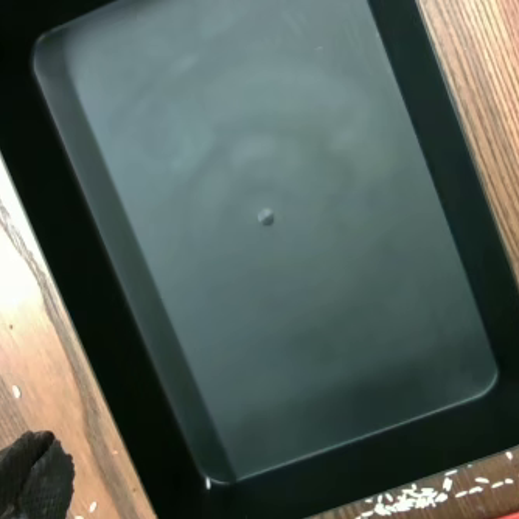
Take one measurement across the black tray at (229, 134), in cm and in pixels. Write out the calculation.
Real size ≈ 19.2 cm
Edge pixels: (60, 287), (463, 142)
Size in pixels = √((463 - 60)² + (287 - 142)²) = 428 px
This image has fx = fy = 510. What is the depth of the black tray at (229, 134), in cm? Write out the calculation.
Distance from the camera = focal length · real size / size in pixels = 510 · 19.2 / 428 = 22.9 cm
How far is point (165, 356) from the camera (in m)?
0.264
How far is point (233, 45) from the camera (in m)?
0.246
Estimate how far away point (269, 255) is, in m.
0.256
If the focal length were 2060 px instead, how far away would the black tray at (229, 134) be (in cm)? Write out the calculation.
Distance from the camera = focal length · real size / size in pixels = 2060 · 19.2 / 428 = 92.4 cm
